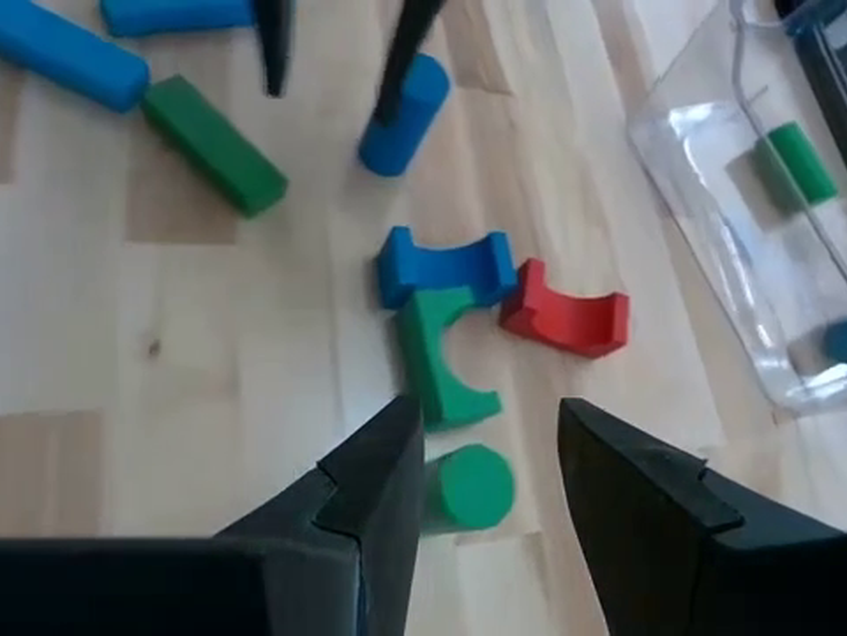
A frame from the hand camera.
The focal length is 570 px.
Q: With left and right reversed by mistake, which of the green block @ (x=180, y=113) or the blue notched block @ (x=472, y=265) would be picked as 'the one on the right'? Answer in JSON.
A: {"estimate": "the green block"}
Q: Going from the bottom of the image toward the top, which do you get to later: the green block @ (x=180, y=113) or the blue notched block @ (x=472, y=265)? Answer in JSON.
A: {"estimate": "the green block"}
Q: Reading the image from its top edge downward, does the blue notched block @ (x=472, y=265) come before the green block @ (x=180, y=113)? Answer in JSON.
A: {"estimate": "no"}
Q: A hand reaching in from which edge of the photo is more likely to knock the green block @ (x=180, y=113), left or right? Answer in JSON.
A: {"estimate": "left"}
